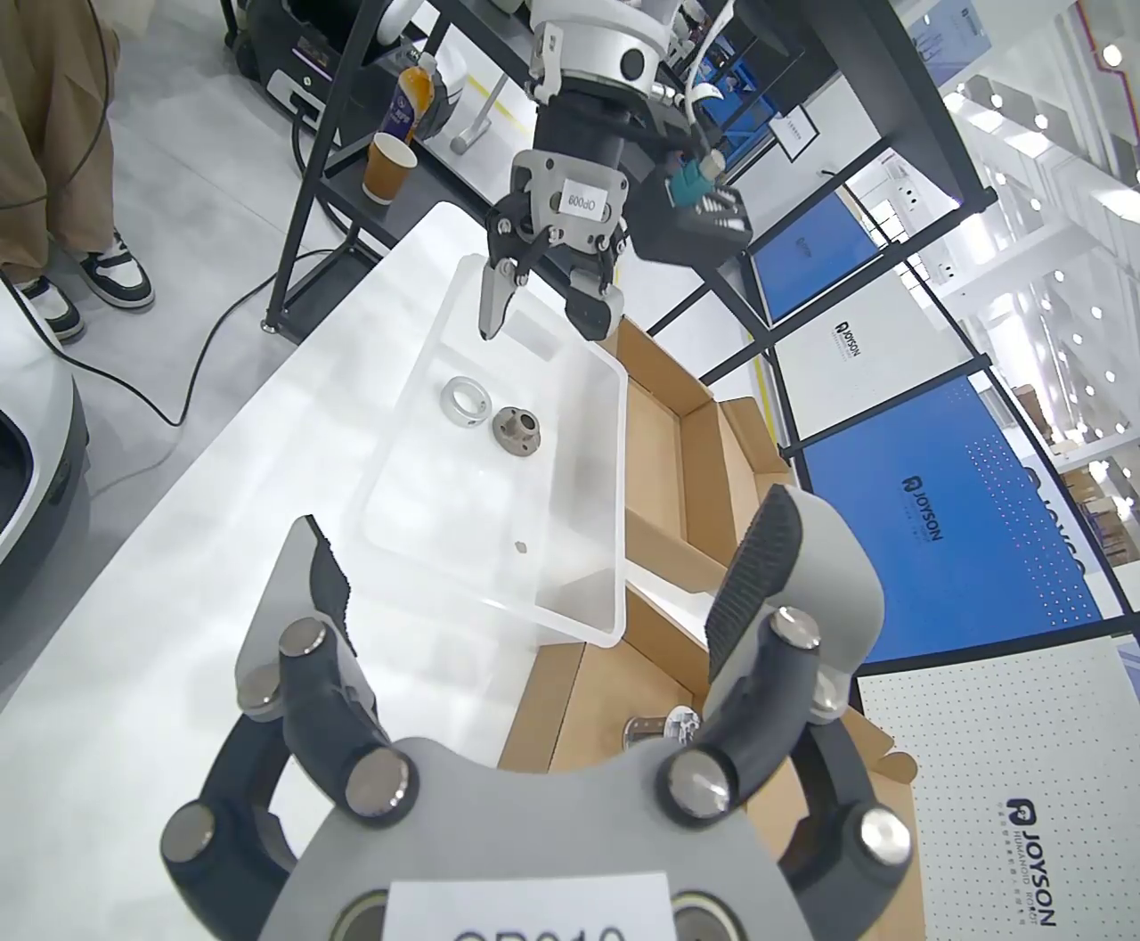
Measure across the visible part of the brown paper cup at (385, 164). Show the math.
Physical size ≈ 11.4 cm
Edge pixels: (366, 194), (401, 141)
Size in the image = √((401 - 366)² + (194 - 141)²) = 64 px
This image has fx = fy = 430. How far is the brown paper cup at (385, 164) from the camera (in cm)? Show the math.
Distance from the camera = focal length × physical size / size in the image = 430 × 11.4 / 64 = 76.6 cm
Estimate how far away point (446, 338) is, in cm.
41.8
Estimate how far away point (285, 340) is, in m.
1.091
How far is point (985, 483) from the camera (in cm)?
176.1
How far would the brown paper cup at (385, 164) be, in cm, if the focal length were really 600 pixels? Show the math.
Distance from the camera = focal length × physical size / size in the image = 600 × 11.4 / 64 = 106.9 cm
